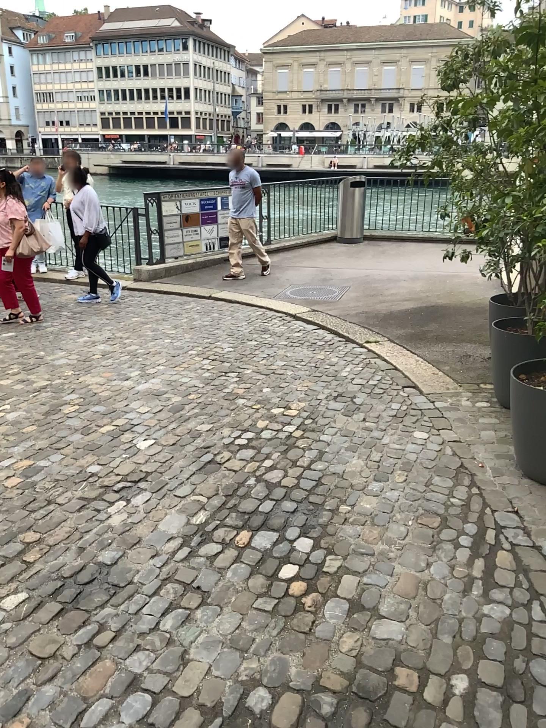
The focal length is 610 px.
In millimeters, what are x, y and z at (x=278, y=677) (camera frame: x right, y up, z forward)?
(22, -1014, 1913)

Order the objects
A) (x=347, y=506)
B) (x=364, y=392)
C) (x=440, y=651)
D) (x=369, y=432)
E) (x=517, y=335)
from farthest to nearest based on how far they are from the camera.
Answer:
(x=364, y=392) > (x=517, y=335) > (x=369, y=432) > (x=347, y=506) > (x=440, y=651)

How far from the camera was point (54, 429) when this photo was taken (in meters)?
3.72

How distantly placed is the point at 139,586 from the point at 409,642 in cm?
102

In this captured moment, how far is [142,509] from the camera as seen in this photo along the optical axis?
9.37 ft

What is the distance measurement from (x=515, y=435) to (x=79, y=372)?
3234mm

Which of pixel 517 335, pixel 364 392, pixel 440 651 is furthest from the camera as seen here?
pixel 364 392

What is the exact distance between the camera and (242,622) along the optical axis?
214 cm

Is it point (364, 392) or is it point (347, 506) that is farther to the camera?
point (364, 392)

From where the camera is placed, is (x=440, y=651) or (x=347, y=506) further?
(x=347, y=506)

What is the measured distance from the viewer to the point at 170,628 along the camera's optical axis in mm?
2113

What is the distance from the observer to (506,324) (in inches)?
168

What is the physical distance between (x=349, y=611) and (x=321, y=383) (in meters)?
2.45

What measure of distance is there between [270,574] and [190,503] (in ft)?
2.14

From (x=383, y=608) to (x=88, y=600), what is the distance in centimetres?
109

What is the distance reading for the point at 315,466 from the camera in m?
3.29

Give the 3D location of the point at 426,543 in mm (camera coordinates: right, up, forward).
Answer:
(671, -812, 2625)

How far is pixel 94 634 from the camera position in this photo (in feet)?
6.82

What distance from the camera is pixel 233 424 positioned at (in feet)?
12.6

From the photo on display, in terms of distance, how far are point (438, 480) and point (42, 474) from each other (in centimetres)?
207

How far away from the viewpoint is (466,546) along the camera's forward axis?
2.61m

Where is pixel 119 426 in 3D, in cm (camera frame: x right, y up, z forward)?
(-95, -44, 378)
